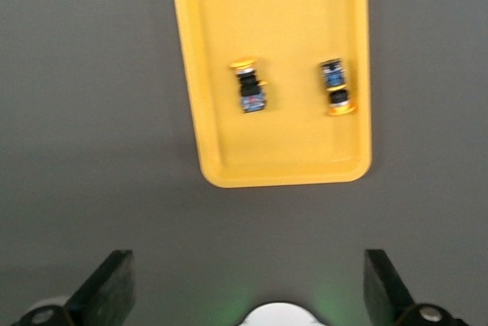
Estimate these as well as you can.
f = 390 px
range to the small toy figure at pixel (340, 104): 22.6 in
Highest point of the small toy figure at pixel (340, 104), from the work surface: 1.6 in
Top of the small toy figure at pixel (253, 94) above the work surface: 1.3 in
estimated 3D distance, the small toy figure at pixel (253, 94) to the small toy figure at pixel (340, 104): 5.1 in
